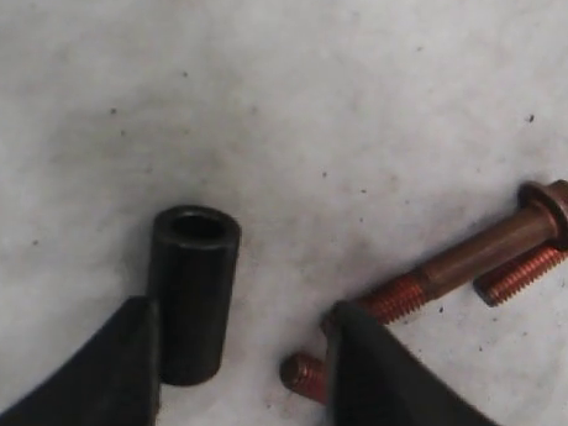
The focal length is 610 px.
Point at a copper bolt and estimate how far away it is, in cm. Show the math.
Pixel: (304, 375)
Opposite edges: (298, 394), (313, 356)
Apparent size = √((313 − 298)² + (394 − 356)²) = 41 px
Actual size ≈ 1.0 cm
Distance = focal length × actual size / apparent size = 610 × 1.0 / 41 = 14.9 cm
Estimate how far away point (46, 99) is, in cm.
10.6
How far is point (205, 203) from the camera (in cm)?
12.7
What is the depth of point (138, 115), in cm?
11.3
